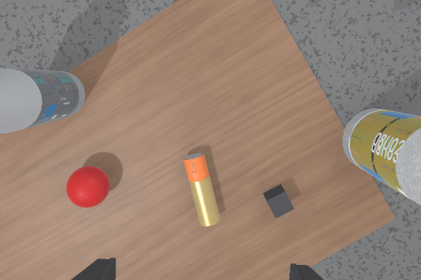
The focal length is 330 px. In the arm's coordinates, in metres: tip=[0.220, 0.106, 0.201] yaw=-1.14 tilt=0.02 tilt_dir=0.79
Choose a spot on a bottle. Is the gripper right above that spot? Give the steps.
Bottle: at (4, 100)
Going straight down, the gripper lands at: (209, 139)
Gap right in the image ≈ -0.132 m
Gap up in the image ≈ 0.042 m
Image right, in the arm's axes = (cos(yaw), sin(yaw)) = (cos(-1.14), sin(-1.14)) = (0.418, -0.909)
Image up, in the arm's axes = (-sin(yaw), cos(yaw)) = (0.909, 0.418)
Move = gap right × image right + gap up × image up = -0.132 × (0.418, -0.909) + 0.042 × (0.909, 0.418) = (-0.017, 0.138) m
Goal = tip + move = (0.220, 0.106) + (-0.017, 0.138) = (0.203, 0.244) m
Length of the move = √((-0.017)² + 0.138²) = 0.139 m
Lined up (within 0.02 m)? 0.139 ≥ 0.02, so no
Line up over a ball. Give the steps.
Ball: at (88, 186)
Going straight down, the gripper lands at: (209, 139)
Gap right in the image ≈ -0.109 m
Gap up in the image ≈ -0.040 m
Image right, in the arm's axes = (cos(yaw), sin(yaw)) = (cos(-1.14), sin(-1.14)) = (0.418, -0.909)
Image up, in the arm's axes = (-sin(yaw), cos(yaw)) = (0.909, 0.418)
Move = gap right × image right + gap up × image up = -0.109 × (0.418, -0.909) + (-0.040) × (0.909, 0.418) = (-0.082, 0.082) m
Goal = tip + move = (0.220, 0.106) + (-0.082, 0.082) = (0.138, 0.188) m
Length of the move = √((-0.082)² + 0.082²) = 0.116 m
Already lined up (within 0.02 m)? 0.116 ≥ 0.02, so no
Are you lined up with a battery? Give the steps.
Battery: at (202, 189)
Going straight down, the gripper lands at: (209, 139)
Gap right in the image ≈ -0.005 m
Gap up in the image ≈ -0.045 m
Image right, in the arm's axes = (cos(yaw), sin(yaw)) = (cos(-1.14), sin(-1.14)) = (0.418, -0.909)
Image up, in the arm's axes = (-sin(yaw), cos(yaw)) = (0.909, 0.418)
Move = gap right × image right + gap up × image up = -0.005 × (0.418, -0.909) + (-0.045) × (0.909, 0.418) = (-0.043, -0.014) m
Goal = tip + move = (0.220, 0.106) + (-0.043, -0.014) = (0.177, 0.092) m
Length of the move = √((-0.043)² + (-0.014)²) = 0.045 m
Lined up (within 0.02 m)? 0.045 ≥ 0.02, so no
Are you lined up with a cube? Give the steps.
Cube: at (278, 201)
Going straight down, the gripper lands at: (209, 139)
Gap right in the image ≈ 0.070 m
Gap up in the image ≈ -0.053 m
Image right, in the arm's axes = (cos(yaw), sin(yaw)) = (cos(-1.14), sin(-1.14)) = (0.418, -0.909)
Image up, in the arm's axes = (-sin(yaw), cos(yaw)) = (0.909, 0.418)
Move = gap right × image right + gap up × image up = 0.070 × (0.418, -0.909) + (-0.053) × (0.909, 0.418) = (-0.019, -0.086) m
Goal = tip + move = (0.220, 0.106) + (-0.019, -0.086) = (0.201, 0.020) m
Length of the move = √((-0.019)² + (-0.086)²) = 0.088 m
Lined up (within 0.02 m)? 0.088 ≥ 0.02, so no
